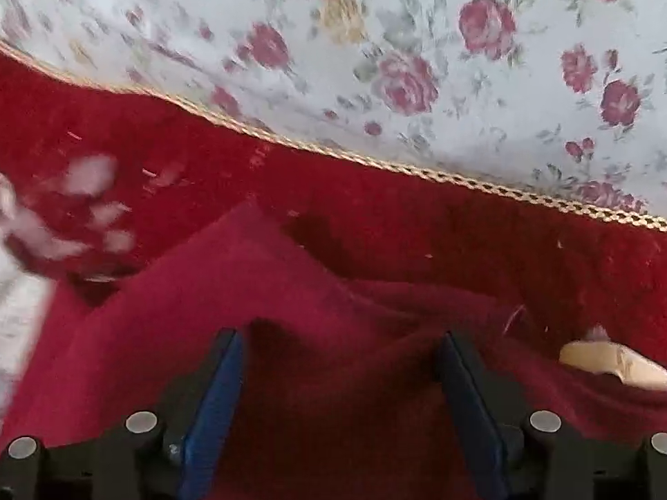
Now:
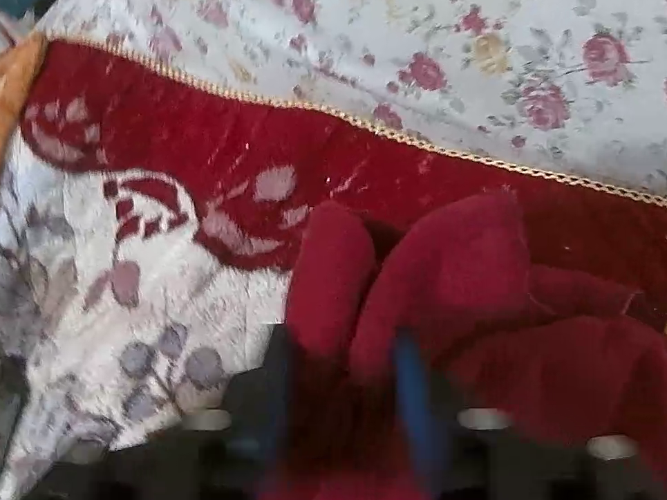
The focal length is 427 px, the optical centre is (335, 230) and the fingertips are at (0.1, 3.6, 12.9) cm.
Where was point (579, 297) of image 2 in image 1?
[442, 315]
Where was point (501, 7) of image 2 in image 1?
out of view
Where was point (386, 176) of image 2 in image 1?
[214, 169]
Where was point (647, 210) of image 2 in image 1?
[533, 212]
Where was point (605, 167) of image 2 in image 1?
[482, 160]
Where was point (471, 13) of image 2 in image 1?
out of view
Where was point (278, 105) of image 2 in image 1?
[111, 89]
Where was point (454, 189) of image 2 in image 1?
[290, 185]
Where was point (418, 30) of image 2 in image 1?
out of view
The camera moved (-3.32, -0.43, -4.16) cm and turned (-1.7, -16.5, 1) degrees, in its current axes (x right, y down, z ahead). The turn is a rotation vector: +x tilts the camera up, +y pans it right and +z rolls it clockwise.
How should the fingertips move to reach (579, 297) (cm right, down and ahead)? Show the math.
In image 1: (442, 315)
Lens distortion: too large to triangulate
Estimated depth ≈ 16.5 cm
Right of the camera ≈ 10.8 cm
Down from the camera ≈ 2.9 cm
From the fingertips = (right, down, depth) - fingertips = (10.8, 2.9, 16.5) - (0.1, 3.6, 12.9) = (10.7, -0.7, 3.6) cm
Is that point where the fingertips would close? no
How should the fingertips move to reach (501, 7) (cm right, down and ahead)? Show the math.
In image 1: out of view, so can't triangulate
Estimated depth ≈ 19.2 cm
Right of the camera ≈ 8.8 cm
Down from the camera ≈ -11.8 cm
From the fingertips = (right, down, depth) - fingertips = (8.8, -11.8, 19.2) - (0.1, 3.6, 12.9) = (8.7, -15.4, 6.3) cm
Is that point where the fingertips would close? no
